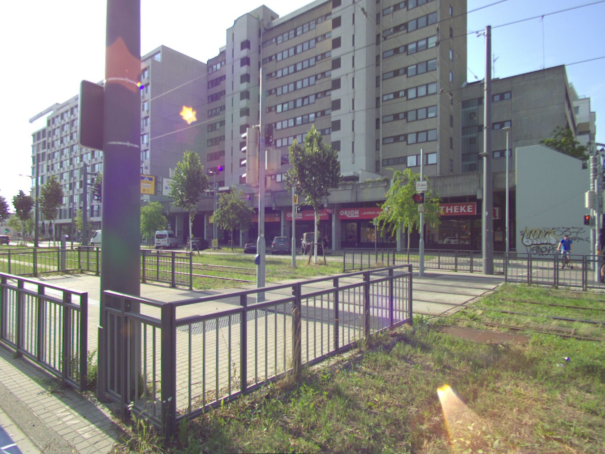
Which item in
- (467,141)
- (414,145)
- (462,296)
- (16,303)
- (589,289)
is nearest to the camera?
(16,303)

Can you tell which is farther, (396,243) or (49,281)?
(396,243)

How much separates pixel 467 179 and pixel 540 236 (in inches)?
254

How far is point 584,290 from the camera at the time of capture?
1041 centimetres

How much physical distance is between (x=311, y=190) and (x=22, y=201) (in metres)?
39.6

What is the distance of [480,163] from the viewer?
50282 millimetres

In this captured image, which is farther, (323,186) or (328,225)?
(328,225)

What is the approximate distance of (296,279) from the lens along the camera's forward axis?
41.4 feet

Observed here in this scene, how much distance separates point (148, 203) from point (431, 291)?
47.5 metres

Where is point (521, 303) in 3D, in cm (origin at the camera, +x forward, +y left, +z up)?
(855, -474, -162)

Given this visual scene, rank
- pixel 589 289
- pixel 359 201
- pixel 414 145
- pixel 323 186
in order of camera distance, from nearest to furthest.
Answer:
pixel 589 289, pixel 323 186, pixel 359 201, pixel 414 145

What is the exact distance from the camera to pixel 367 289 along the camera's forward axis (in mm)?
10154

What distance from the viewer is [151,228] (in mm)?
50515

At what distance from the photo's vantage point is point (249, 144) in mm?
7244

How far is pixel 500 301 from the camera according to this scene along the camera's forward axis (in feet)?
28.1

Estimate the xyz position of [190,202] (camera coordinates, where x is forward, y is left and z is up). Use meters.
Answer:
(24.91, 7.55, 1.60)

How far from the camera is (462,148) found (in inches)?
2033

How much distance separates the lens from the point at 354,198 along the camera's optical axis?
3741cm

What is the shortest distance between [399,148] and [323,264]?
3397 centimetres

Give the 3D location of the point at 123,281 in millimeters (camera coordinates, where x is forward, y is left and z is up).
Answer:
(10840, 5290, -1572)

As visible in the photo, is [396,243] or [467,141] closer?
[396,243]

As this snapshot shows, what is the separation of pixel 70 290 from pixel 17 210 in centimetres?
4199

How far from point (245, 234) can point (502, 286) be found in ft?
134
